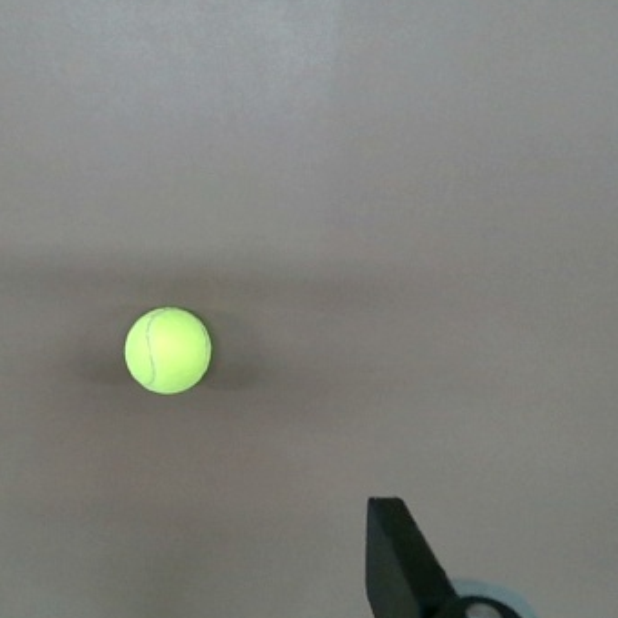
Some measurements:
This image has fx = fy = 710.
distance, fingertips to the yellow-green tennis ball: 33cm.
